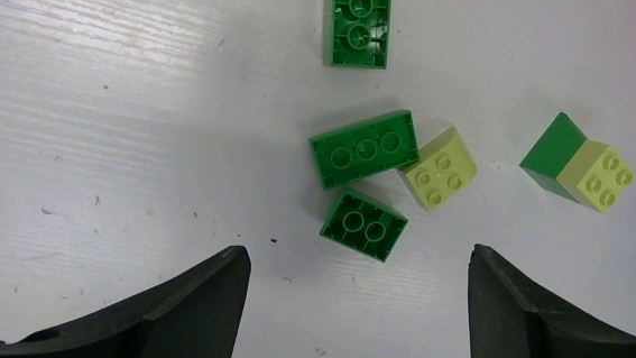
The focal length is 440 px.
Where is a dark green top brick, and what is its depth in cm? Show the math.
Pixel: (360, 11)
Edge pixels: (330, 16), (389, 20)
Size in pixels = √((389 − 330)² + (20 − 16)²) = 59 px
Real size ≈ 3.2 cm
Depth = focal length × real size ÷ size in pixels = 440 × 3.2 ÷ 59 = 23.9 cm
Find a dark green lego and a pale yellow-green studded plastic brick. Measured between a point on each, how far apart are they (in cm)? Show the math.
Dark green lego: pixel (362, 225), depth ≈ 26.8 cm
Pale yellow-green studded plastic brick: pixel (444, 168), depth ≈ 27.2 cm
Difference in the image plane ≈ 6.1 cm
Depth difference = 27.2 − 26.8 = 0.4 cm
Straight-line distance = √(difference in the image plane² + depth difference²) = √(6.1² + 0.4²) = 6.1 cm
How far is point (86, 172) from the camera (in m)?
0.235
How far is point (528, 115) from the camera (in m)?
0.301
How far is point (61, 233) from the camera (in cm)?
24.1
